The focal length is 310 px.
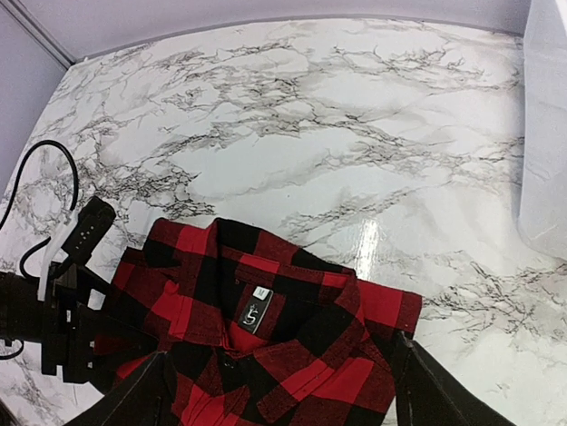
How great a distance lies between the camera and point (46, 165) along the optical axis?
453mm

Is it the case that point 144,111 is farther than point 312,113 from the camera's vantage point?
Yes

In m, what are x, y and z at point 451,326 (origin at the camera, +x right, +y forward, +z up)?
(0.142, 0.227, -0.095)

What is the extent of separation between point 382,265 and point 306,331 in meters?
0.092

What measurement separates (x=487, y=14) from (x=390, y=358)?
1.505ft

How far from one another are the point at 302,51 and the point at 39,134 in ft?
1.830

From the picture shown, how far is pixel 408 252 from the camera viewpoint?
26.0 centimetres

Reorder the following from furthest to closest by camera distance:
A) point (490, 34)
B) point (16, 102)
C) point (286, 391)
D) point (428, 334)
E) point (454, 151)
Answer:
point (16, 102) → point (490, 34) → point (454, 151) → point (428, 334) → point (286, 391)

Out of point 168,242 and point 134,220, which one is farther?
point 134,220

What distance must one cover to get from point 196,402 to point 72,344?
110 millimetres

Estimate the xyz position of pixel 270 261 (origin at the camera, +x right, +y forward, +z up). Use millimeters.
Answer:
(-10, 249, -38)

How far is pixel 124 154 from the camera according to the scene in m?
0.395

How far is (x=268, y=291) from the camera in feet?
0.787

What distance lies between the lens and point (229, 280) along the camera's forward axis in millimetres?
258

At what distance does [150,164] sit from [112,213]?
168 mm

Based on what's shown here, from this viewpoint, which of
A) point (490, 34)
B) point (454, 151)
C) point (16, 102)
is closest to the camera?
point (454, 151)

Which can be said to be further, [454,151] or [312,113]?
[312,113]

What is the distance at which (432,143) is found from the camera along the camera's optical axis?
290 millimetres

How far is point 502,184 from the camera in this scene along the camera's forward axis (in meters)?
0.256

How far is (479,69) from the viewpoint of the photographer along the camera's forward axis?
30.8 centimetres

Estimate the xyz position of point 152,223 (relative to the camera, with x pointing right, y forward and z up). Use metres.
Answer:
(-0.150, 0.338, -0.013)

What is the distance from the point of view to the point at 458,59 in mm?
320

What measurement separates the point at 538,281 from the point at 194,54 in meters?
0.537
